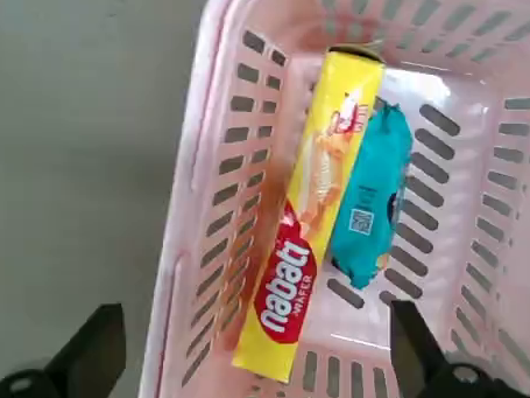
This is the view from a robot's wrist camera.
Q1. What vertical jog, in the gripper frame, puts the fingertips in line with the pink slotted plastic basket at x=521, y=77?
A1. up by 8.3 cm

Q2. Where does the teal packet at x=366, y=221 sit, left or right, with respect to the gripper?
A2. right

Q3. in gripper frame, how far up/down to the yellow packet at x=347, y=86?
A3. up by 7.6 cm

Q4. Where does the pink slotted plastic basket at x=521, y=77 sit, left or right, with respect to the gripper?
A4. right

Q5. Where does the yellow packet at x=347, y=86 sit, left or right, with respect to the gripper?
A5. right

